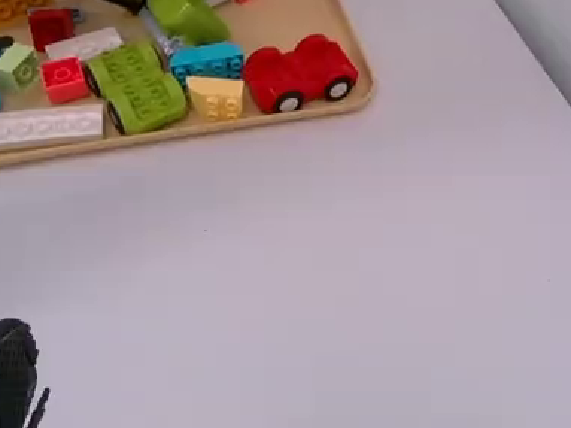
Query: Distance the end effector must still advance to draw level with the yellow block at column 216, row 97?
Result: Approximately 37.4 centimetres
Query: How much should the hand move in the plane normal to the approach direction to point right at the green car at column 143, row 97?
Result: Left 14.1 centimetres / down 10.9 centimetres
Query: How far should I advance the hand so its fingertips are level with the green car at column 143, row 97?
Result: Approximately 37.4 centimetres
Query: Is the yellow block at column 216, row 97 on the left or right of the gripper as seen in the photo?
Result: Left
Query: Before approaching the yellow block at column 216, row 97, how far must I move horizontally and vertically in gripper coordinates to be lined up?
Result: Left 8.1 centimetres / down 10.9 centimetres
